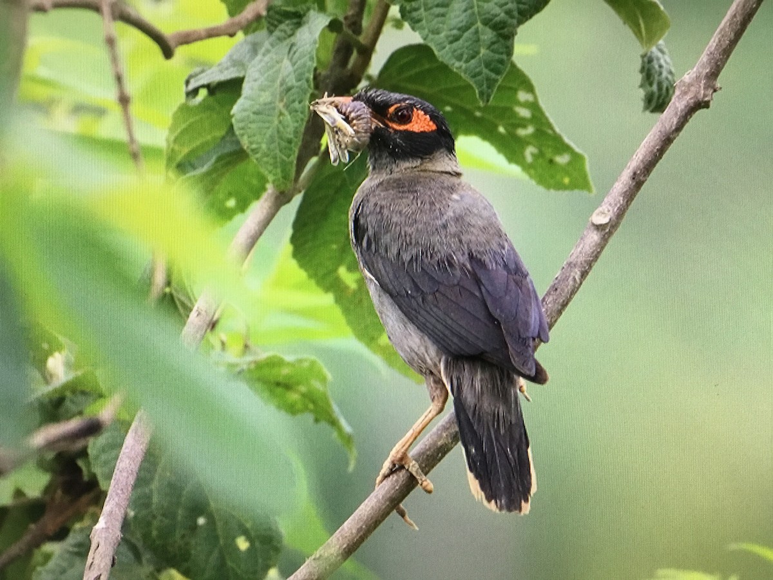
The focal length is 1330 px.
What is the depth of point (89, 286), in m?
0.22
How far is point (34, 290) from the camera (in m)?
0.22
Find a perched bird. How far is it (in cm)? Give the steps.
Pixel: (445, 289)
Edge pixels: (383, 91), (516, 509)
Apparent size = sqrt((516 - 383)**2 + (509 - 91)**2) = 439 px
Real size ~ 14.6 cm
Distance from the camera = focal length * real size / apparent size = 1330 * 14.6 / 439 = 44.2 cm
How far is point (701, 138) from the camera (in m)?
0.55
